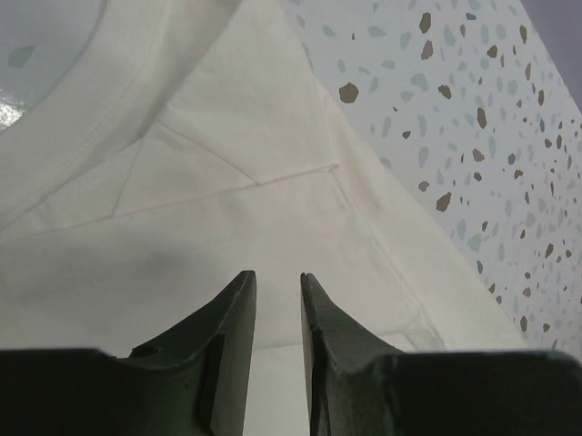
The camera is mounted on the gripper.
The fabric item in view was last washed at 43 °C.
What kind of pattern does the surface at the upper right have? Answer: It is pale with scattered brown and grey spots.
Where along the depth axis is the cream-white t-shirt at (228, 182), counting from the camera? Answer: 8.4 inches
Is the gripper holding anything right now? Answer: No, nothing is held between its open fingers.
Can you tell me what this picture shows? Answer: A cream garment, apparently a t-shirt, lies spread out on a pale surface with a speckled pattern, with two dark gripper fingers in the foreground.
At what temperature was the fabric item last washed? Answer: 43 °C
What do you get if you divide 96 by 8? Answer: Dividing 96 by 8 gives 12.
Tell me the distance from the viewpoint to the point at (201, 310). Answer: 3.9 inches
Tell me the distance from the camera to the point at (396, 254). Answer: 11.6 inches
Work out how far the point at (506, 348) is from the camera's viewpoint. Answer: 15.8 inches
